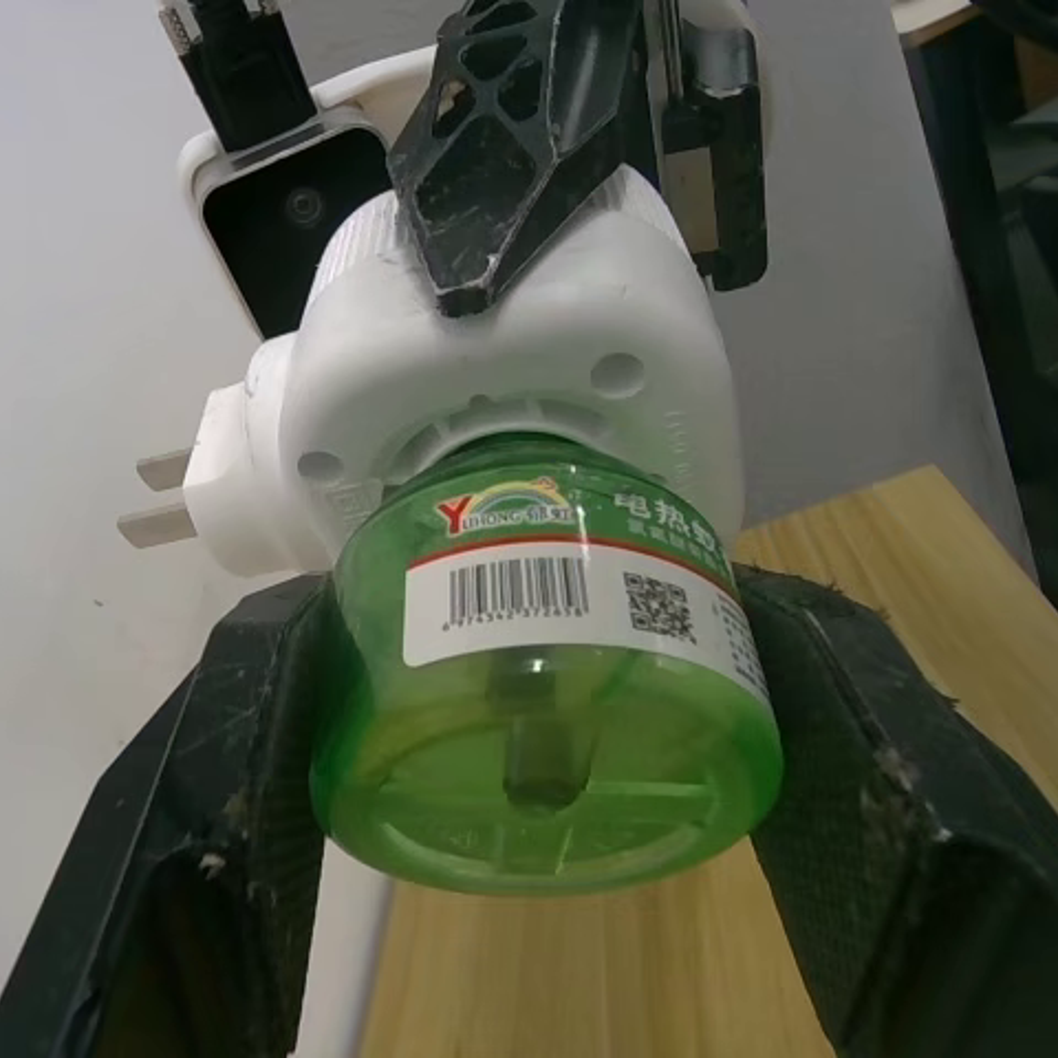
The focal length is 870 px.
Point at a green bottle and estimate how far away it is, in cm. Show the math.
Position in the image: (549, 726)
Opposite edges: (342, 664), (757, 664)
Size in the image = 757 − 342 = 415 px
Real size ≈ 3.5 cm
Depth = focal length × real size ÷ size in the image = 870 × 3.5 ÷ 415 = 7.3 cm
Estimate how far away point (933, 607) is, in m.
0.362
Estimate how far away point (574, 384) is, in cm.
9.4
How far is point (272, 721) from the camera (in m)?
0.068
